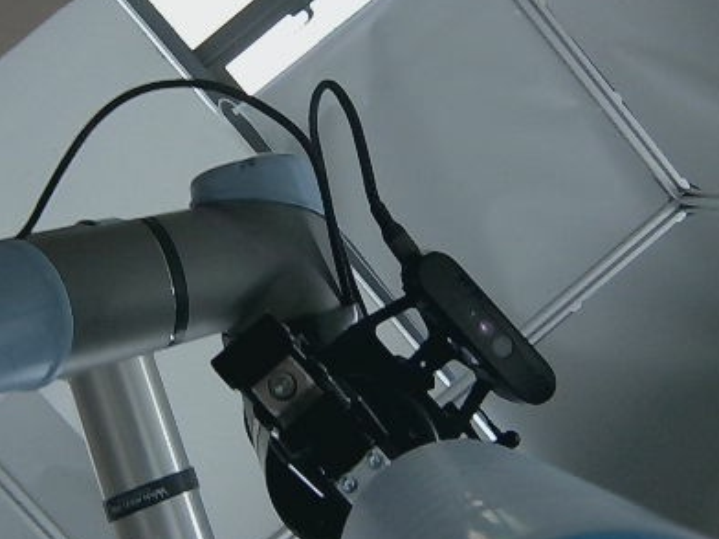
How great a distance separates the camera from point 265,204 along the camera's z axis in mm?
539

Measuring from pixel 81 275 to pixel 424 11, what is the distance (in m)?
2.40

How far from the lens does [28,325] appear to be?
430 millimetres

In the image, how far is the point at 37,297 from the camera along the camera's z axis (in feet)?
1.42

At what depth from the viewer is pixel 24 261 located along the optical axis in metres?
0.44

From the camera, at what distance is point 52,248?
453 millimetres

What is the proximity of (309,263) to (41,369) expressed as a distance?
0.554 ft

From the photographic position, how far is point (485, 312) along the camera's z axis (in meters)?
0.41

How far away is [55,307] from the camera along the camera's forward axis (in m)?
0.44

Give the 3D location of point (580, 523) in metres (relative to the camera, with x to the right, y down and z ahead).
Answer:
(0.029, 0.034, 0.118)

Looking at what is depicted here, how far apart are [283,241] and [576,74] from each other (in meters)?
1.04

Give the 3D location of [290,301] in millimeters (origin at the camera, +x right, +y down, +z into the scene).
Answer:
(-41, 19, 512)

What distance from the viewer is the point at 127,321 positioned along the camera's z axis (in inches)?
18.30

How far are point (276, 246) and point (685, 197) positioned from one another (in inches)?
45.06

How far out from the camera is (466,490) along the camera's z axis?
15.9cm

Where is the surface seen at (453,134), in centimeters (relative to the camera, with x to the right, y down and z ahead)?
(30.0, -43.0, 272.7)

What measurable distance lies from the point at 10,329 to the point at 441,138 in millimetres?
2380
